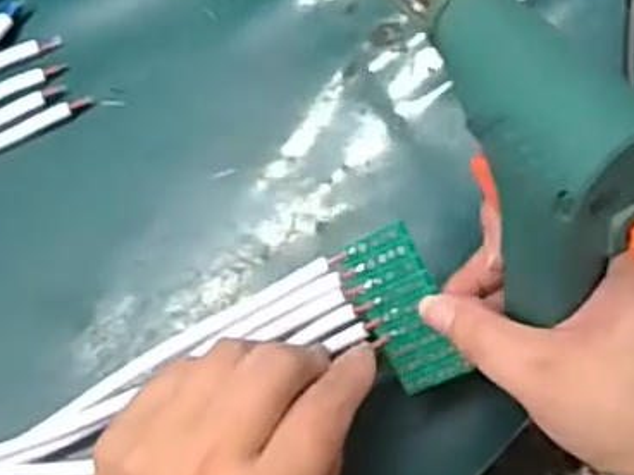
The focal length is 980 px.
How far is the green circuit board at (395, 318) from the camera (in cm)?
37.3
